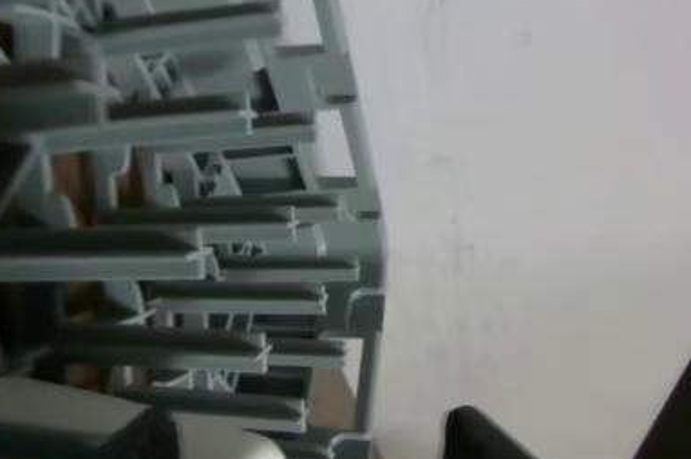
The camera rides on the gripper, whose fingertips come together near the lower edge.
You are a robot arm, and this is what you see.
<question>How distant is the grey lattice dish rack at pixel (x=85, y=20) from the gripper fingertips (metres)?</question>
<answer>0.190 metres.</answer>
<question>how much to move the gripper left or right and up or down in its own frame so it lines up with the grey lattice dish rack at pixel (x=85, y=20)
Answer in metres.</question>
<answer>Left 0.083 metres; up 0.046 metres.</answer>
